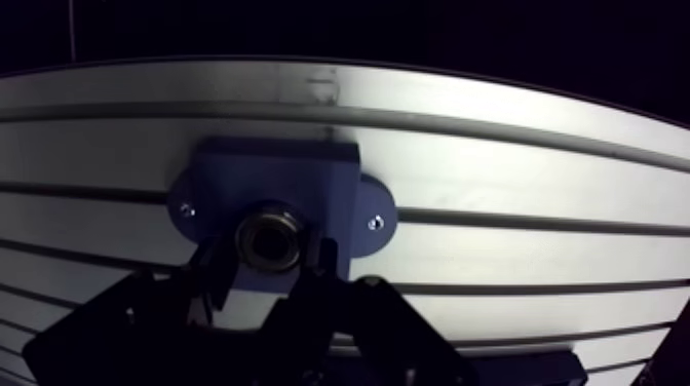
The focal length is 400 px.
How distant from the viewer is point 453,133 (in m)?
0.19

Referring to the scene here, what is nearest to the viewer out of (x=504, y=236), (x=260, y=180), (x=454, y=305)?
(x=260, y=180)

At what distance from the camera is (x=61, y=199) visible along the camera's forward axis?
20.1 cm

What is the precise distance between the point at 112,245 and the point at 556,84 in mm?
278

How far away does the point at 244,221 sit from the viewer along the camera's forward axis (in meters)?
0.17

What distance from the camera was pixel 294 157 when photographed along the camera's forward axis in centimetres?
16.5

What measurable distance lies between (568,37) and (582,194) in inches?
3.62

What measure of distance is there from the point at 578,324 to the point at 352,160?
0.22 meters

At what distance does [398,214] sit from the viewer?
8.23 inches

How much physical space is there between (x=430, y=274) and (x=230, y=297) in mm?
122

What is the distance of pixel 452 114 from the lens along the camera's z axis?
0.586 feet

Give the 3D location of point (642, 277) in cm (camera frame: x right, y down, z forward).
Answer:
(22.7, 5.6, 22.9)

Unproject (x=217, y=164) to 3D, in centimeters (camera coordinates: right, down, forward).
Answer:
(-5.4, -1.7, 16.6)

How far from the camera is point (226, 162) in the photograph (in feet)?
0.54

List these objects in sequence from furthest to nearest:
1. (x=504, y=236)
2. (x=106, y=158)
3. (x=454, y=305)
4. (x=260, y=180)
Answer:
(x=454, y=305), (x=504, y=236), (x=106, y=158), (x=260, y=180)

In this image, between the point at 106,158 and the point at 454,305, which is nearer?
the point at 106,158

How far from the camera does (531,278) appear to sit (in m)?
0.23

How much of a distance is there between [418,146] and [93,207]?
189 millimetres

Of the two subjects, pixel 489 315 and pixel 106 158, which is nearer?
pixel 106 158

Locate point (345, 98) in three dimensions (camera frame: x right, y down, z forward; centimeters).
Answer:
(0.2, -4.8, 17.6)

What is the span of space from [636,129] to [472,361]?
0.19m

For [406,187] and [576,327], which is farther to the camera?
[576,327]

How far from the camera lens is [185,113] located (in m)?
0.18
